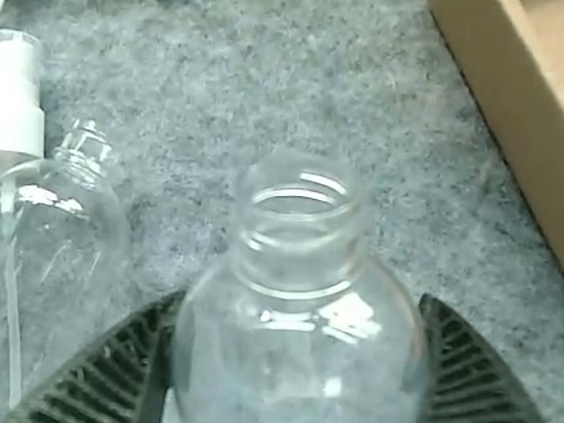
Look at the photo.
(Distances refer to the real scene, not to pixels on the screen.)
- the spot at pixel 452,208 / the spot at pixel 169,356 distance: 4.2 inches.
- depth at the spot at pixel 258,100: 7.9 inches.
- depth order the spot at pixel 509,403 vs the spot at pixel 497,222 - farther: The spot at pixel 497,222.
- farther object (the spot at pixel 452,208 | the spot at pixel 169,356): The spot at pixel 452,208.
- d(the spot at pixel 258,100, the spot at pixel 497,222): 3.3 inches.
